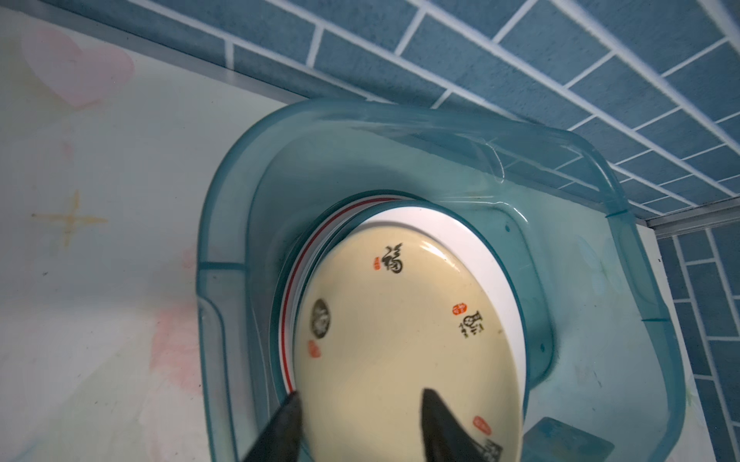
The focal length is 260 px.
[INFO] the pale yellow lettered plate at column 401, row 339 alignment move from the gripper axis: Right 25 millimetres / down 37 millimetres
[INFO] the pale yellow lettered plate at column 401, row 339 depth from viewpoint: 167 millimetres
